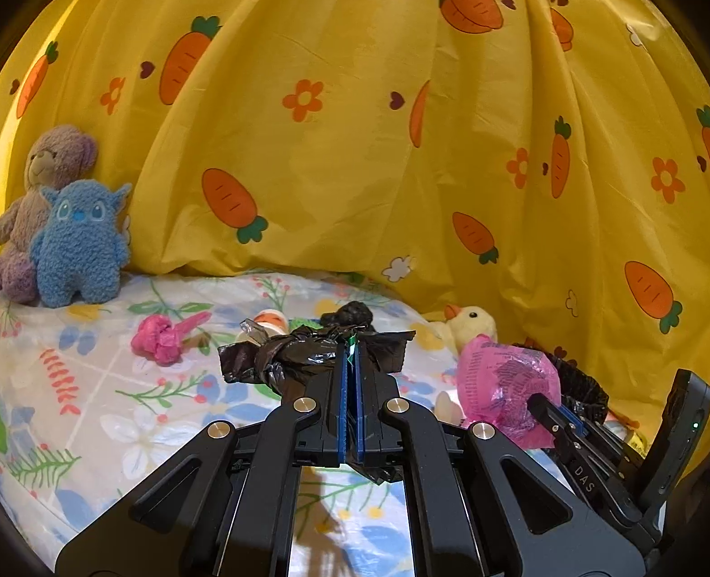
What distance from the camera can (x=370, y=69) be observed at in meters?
0.34

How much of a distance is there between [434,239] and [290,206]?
0.34m

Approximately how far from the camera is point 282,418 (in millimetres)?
72

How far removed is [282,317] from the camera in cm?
35.8

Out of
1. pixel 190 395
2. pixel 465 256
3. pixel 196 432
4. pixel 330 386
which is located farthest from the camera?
pixel 465 256

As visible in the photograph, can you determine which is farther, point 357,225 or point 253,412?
point 357,225

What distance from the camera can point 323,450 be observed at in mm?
66

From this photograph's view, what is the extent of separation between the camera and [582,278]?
43.2cm

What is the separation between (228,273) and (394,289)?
35.1 centimetres

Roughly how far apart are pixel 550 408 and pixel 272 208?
0.50m

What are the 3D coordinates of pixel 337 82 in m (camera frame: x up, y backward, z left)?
(0.337, -0.359, 0.028)

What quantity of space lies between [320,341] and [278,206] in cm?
39.5

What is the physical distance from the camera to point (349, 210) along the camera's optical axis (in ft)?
1.49

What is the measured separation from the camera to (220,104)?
1.135ft

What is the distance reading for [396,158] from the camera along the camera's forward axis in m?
0.41

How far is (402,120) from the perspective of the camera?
38.2 centimetres

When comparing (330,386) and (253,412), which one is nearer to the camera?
(330,386)

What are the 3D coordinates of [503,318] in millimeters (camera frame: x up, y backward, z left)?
(-81, -657, -395)

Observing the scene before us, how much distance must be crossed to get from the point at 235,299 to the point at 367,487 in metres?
0.35

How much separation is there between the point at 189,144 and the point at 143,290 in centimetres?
24.7

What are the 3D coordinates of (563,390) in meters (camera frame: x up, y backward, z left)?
(-0.218, -0.431, -0.445)

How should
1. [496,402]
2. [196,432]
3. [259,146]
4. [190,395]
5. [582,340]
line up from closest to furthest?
[496,402], [196,432], [190,395], [259,146], [582,340]

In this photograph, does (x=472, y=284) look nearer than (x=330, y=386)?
No
